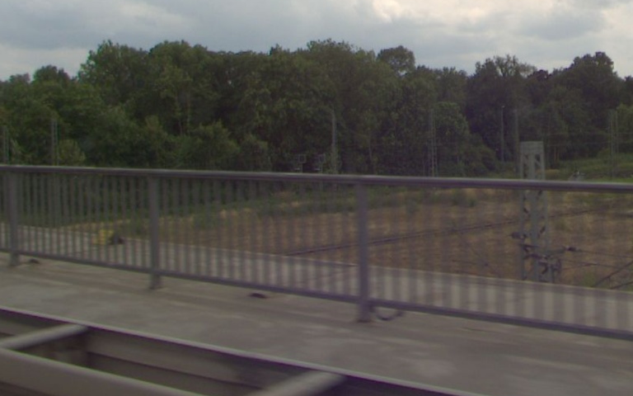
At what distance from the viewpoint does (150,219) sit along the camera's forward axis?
7.50 m

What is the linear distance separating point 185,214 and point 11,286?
1703 millimetres

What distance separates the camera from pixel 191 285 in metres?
7.34

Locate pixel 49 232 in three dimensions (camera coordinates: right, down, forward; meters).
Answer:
(-2.58, 0.30, 8.67)

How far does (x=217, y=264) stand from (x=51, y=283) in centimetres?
147

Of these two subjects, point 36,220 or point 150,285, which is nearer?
point 150,285

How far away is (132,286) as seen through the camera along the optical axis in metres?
7.48

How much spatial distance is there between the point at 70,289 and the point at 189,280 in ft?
3.17

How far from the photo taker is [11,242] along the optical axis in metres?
9.46

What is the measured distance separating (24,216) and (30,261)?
45 cm

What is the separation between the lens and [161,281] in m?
7.41

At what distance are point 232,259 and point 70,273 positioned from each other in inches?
59.4

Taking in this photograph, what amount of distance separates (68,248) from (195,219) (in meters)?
3.07

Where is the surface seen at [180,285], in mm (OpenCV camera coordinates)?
(-1132, 711, 7360)

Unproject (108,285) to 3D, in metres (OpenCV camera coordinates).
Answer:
(-1.75, 0.71, 7.48)

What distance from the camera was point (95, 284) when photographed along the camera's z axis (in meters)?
7.61

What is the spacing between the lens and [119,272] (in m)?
8.12

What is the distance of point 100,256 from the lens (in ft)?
30.0

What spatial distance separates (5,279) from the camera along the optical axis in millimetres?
8090
